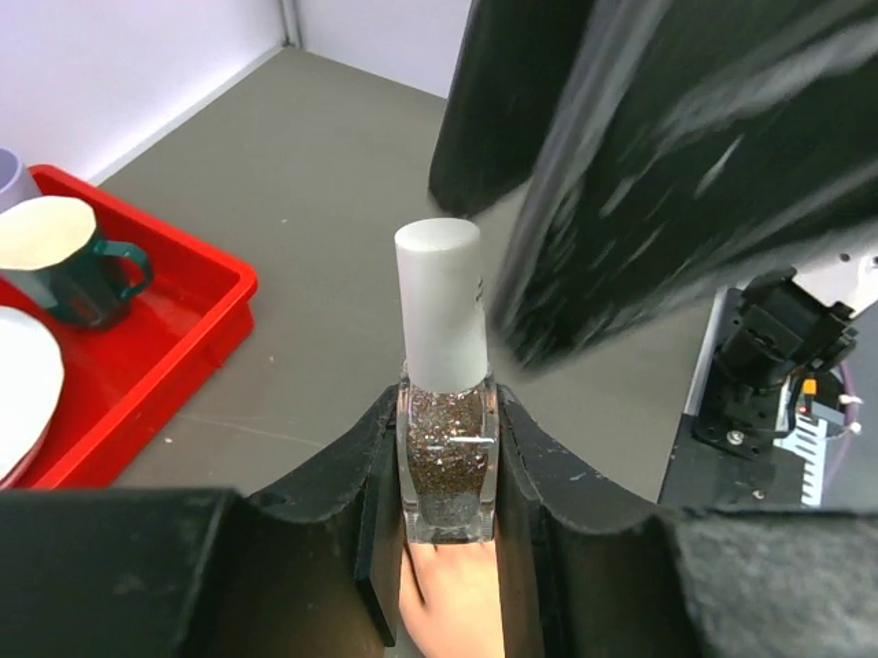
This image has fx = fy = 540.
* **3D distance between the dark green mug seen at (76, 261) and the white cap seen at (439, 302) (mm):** 460
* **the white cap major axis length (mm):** 33
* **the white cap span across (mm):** 15
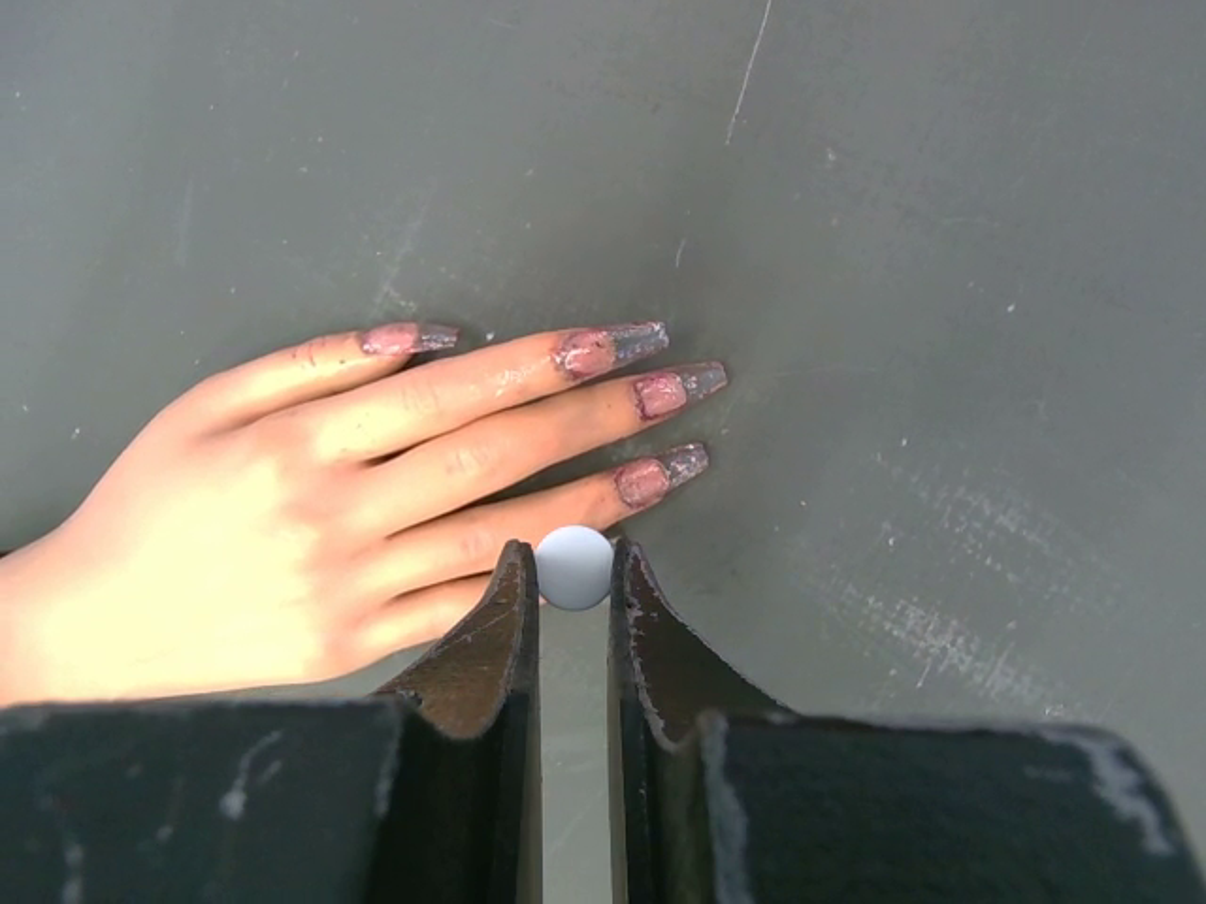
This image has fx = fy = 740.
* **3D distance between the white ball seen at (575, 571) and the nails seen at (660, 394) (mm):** 59
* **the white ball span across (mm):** 13
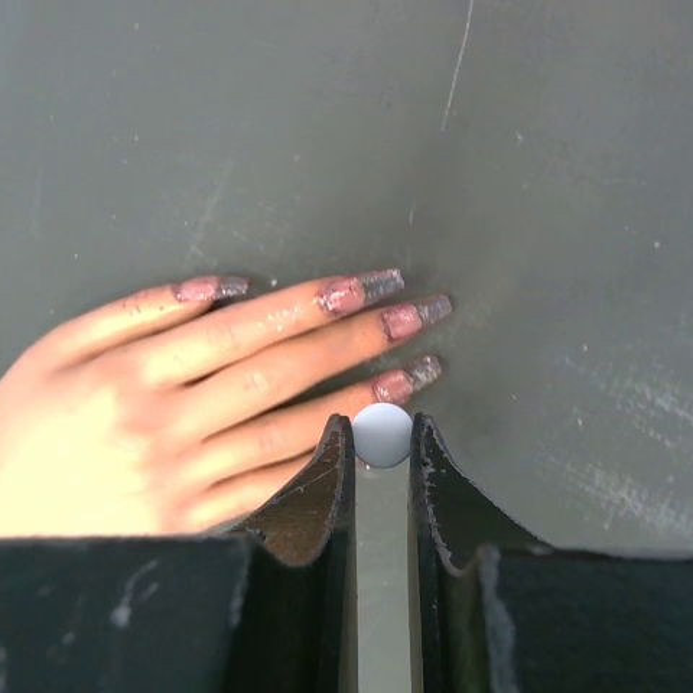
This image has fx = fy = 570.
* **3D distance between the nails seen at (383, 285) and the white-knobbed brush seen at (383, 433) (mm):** 53
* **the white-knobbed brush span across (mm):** 13
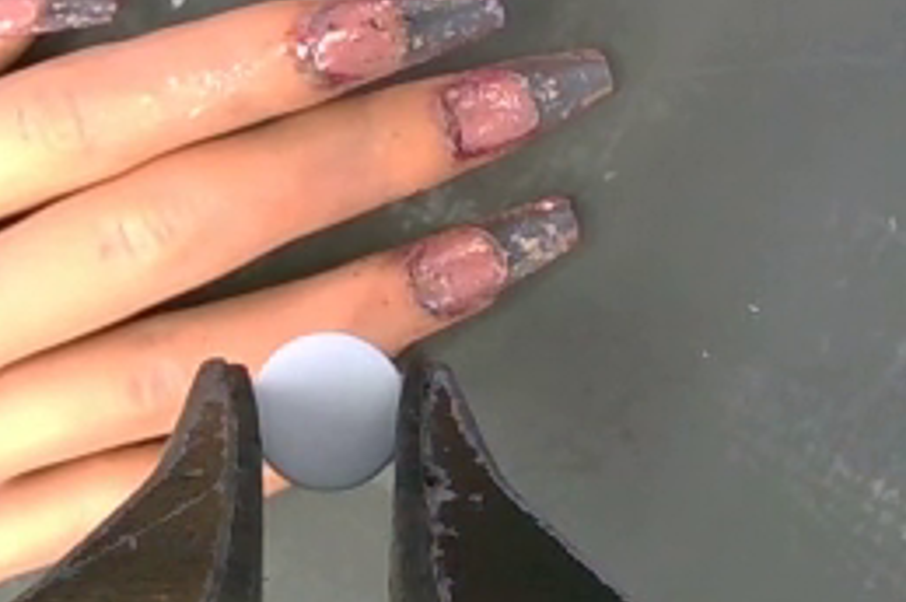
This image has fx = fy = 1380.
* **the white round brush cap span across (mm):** 13
